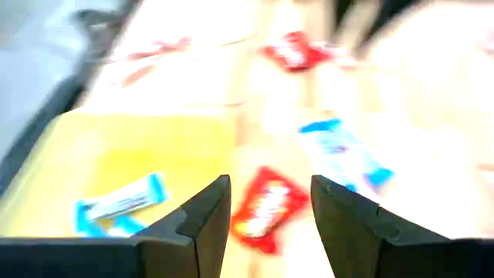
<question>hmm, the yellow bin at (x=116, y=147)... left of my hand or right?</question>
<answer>left</answer>
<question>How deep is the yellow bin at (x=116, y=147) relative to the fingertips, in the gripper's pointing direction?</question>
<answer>0.188m</answer>
